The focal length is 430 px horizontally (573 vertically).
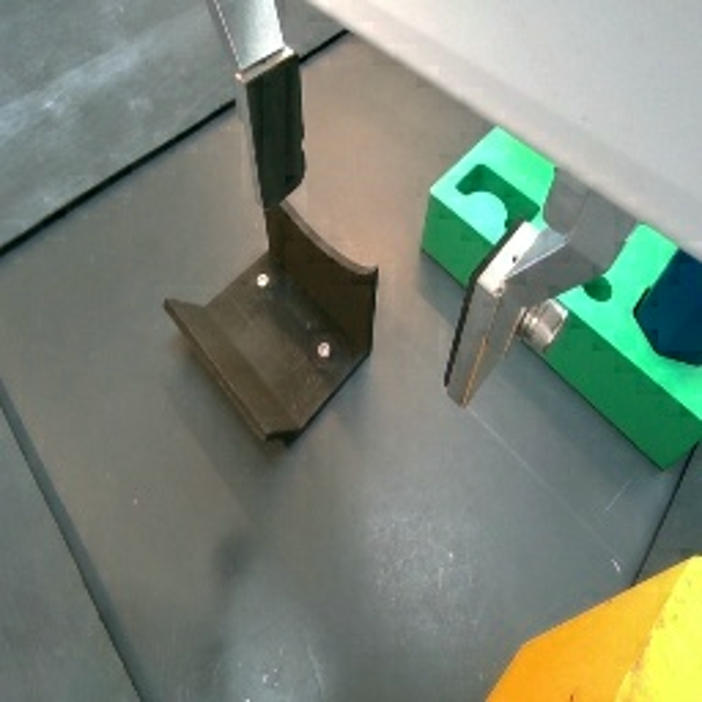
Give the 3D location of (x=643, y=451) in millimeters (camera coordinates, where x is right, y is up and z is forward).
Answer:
(218, -55, 307)

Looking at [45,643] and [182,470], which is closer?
[45,643]

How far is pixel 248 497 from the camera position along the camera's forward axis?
295 mm

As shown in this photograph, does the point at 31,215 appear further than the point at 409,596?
Yes

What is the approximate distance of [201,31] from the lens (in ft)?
1.54

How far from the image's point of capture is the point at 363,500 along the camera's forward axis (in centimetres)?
29.4

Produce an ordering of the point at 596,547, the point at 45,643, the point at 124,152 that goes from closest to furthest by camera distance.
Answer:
1. the point at 45,643
2. the point at 596,547
3. the point at 124,152

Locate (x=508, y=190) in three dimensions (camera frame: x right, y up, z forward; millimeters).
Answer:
(142, 103, 365)

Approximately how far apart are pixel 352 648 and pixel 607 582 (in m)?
0.17

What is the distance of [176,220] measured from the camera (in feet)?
1.35

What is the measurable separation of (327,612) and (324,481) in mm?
65

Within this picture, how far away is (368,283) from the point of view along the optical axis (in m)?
0.29

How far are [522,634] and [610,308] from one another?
0.18 meters

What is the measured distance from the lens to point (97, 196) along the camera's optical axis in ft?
1.40

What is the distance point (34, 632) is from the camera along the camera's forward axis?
229mm

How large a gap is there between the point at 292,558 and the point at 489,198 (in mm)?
258

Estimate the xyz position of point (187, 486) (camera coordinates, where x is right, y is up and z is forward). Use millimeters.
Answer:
(-109, -71, 298)

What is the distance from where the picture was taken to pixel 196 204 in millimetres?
421

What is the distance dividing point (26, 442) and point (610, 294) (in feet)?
1.44

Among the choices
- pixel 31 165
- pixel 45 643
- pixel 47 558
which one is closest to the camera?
pixel 45 643

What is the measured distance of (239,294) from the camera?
0.36 metres

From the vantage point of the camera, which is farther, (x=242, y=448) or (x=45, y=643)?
(x=242, y=448)

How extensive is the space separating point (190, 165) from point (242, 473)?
0.27 meters
